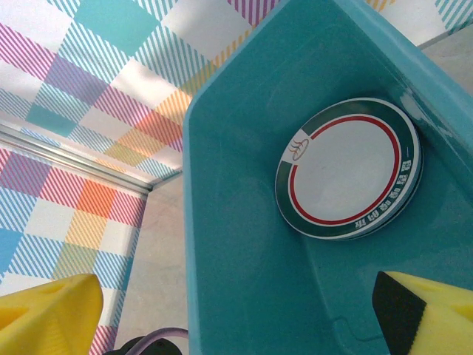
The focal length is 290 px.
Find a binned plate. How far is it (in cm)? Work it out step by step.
Location: (349, 169)
Endpoints: (279, 205), (417, 136)
Size in pixels = sqrt((417 - 279)^2 + (205 - 136)^2) = 154 px
Real size ≈ 17.7 cm
Depth = focal length * real size / size in pixels = 290 * 17.7 / 154 = 33.3 cm
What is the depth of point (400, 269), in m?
0.292
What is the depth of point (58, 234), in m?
0.707
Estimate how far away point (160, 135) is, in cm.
63.8
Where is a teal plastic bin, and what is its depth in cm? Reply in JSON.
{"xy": [273, 290], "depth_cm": 30.0}
